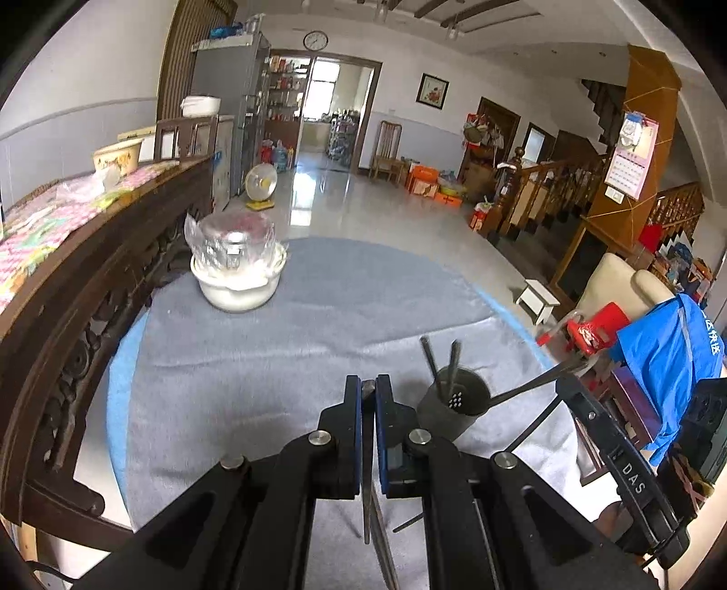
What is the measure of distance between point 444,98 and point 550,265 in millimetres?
3343

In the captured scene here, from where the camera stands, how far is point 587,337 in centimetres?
130.3

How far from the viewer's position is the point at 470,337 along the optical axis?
1.852 feet

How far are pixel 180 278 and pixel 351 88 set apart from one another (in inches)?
185.78

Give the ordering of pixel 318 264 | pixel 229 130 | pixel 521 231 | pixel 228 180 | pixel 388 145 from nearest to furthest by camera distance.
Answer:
pixel 318 264
pixel 229 130
pixel 228 180
pixel 521 231
pixel 388 145

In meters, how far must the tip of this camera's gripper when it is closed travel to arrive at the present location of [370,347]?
0.357

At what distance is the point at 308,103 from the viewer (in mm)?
3624

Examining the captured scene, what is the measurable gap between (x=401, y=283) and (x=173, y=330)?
1.680 ft

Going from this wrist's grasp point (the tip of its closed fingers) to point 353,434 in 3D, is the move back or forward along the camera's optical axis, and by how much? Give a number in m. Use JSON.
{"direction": "back", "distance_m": 0.052}

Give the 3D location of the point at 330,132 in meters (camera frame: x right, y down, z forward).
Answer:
(-0.580, -3.192, 4.193)

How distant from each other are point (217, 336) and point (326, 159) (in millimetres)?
4776

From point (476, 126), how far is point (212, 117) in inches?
177.25

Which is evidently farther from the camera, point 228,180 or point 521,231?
point 521,231

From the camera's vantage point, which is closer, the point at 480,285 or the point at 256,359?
the point at 256,359

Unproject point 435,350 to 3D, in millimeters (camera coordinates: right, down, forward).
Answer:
(136, 73, 511)

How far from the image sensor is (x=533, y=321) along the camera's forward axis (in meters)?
1.840

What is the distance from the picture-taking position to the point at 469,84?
129.21 inches

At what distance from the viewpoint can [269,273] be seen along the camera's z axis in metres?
0.449

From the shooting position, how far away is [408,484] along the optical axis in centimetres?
6.3

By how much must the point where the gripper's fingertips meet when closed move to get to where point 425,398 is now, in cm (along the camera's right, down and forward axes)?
(8.1, 7.7, 21.5)

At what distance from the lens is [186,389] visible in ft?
1.099

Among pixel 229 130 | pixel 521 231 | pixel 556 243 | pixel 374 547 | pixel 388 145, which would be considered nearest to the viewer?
pixel 374 547

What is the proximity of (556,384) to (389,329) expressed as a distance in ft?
1.257

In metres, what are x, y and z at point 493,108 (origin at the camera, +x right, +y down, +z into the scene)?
(2.339, -3.648, 3.589)

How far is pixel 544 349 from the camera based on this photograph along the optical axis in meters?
1.583

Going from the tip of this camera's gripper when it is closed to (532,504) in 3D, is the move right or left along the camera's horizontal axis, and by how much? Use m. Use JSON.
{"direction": "right", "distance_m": 0.044}

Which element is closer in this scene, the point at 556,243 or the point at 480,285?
the point at 480,285
